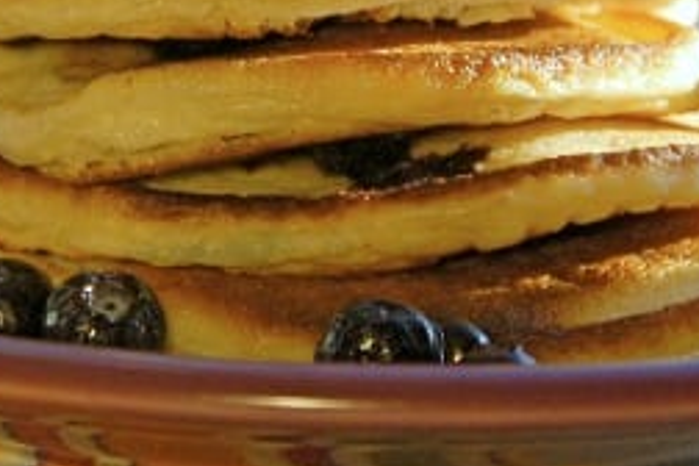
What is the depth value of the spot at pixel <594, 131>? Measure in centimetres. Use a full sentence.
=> The spot at pixel <594, 131> sits 48.4 cm from the camera.
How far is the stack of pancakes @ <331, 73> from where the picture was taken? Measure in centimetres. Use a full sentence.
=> The image puts the stack of pancakes @ <331, 73> at a depth of 45.9 cm.
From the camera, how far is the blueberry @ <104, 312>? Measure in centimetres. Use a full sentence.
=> The blueberry @ <104, 312> is at a depth of 44.7 cm.
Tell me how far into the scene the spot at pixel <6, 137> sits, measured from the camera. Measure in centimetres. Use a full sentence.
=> The range from the camera to the spot at pixel <6, 137> is 47.6 cm.
